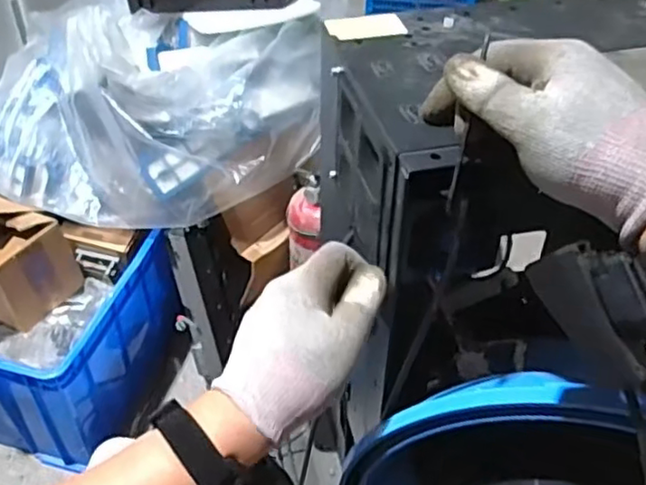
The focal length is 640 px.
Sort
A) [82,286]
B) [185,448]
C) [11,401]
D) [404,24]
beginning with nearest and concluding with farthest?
[185,448]
[404,24]
[11,401]
[82,286]

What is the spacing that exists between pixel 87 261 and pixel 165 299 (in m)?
0.193

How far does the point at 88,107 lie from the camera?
1.181 m

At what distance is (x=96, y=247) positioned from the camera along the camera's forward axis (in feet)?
4.113

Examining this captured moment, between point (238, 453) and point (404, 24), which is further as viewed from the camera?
point (404, 24)

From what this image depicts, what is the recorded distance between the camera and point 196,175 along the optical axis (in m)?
1.197

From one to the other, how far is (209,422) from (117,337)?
845mm

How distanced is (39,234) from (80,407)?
319 mm

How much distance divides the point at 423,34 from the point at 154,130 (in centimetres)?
75.6

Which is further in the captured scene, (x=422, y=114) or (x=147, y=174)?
(x=147, y=174)

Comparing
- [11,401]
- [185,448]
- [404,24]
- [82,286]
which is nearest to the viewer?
[185,448]

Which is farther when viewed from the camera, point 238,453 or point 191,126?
point 191,126

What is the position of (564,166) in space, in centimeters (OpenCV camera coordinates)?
(11.3, -3.6, 31.3)

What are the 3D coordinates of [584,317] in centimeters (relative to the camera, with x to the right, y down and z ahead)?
(12.2, 3.5, 31.6)

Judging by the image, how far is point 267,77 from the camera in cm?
123.8

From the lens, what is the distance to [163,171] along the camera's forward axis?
1177 millimetres

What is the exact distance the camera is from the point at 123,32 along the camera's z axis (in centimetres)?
126.3

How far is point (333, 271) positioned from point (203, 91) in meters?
0.820

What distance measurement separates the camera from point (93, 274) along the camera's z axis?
1.220 metres

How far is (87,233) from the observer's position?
1.271 metres

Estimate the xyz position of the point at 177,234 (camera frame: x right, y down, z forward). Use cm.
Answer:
(-28.0, -1.5, 121.3)

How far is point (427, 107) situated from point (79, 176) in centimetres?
101.8

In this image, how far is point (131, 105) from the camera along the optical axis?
117.4cm
